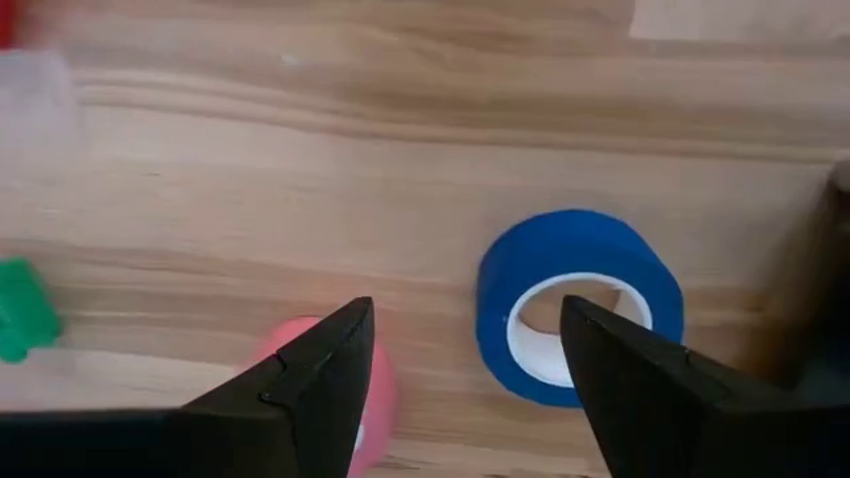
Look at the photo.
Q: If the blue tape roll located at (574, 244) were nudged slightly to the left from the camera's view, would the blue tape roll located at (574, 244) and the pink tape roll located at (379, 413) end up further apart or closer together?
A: Closer together
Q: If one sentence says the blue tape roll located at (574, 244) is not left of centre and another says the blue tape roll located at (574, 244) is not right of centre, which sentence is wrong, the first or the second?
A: The second
